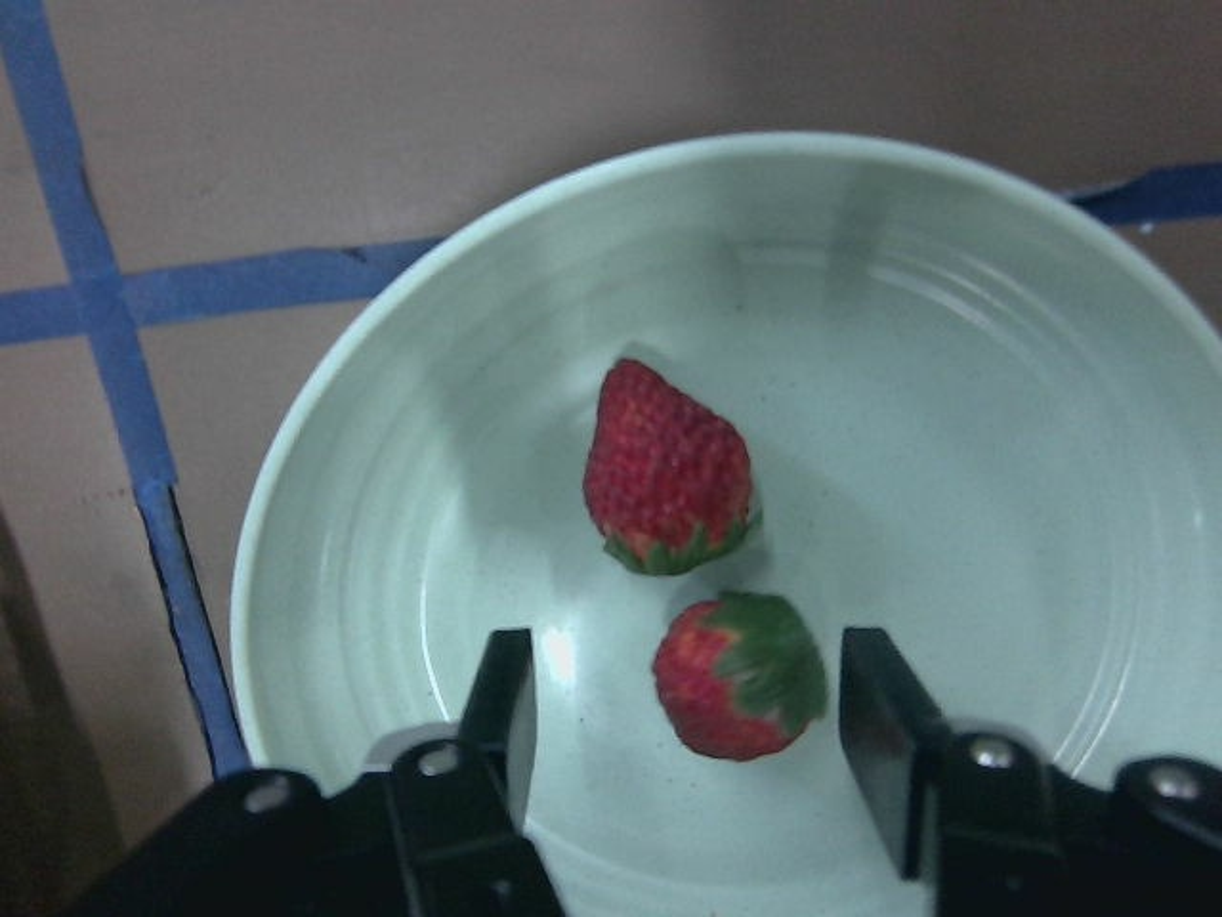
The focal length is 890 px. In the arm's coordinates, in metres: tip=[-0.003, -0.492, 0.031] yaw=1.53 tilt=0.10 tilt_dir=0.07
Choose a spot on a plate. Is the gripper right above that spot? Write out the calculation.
Plate: pixel (993, 383)
Going straight down, the gripper lands at: (689, 661)
Gap right in the image ≈ 0.058 m
Gap up in the image ≈ 0.046 m
Image right, in the arm's axes = (cos(yaw), sin(yaw)) = (cos(1.53), sin(1.53)) = (0.041, 0.999)
Image up, in the arm's axes = (-sin(yaw), cos(yaw)) = (-0.999, 0.041)
Move = gap right × image right + gap up × image up = 0.058 × (0.041, 0.999) + 0.046 × (-0.999, 0.041) = (-0.044, 0.060) m
Target = tip + move = (-0.003, -0.492) + (-0.044, 0.060) = (-0.047, -0.432) m
Distance to move = √((-0.044)² + 0.060²) = 0.074 m
Lined up (within 0.02 m)? 0.074 ≥ 0.02, so no
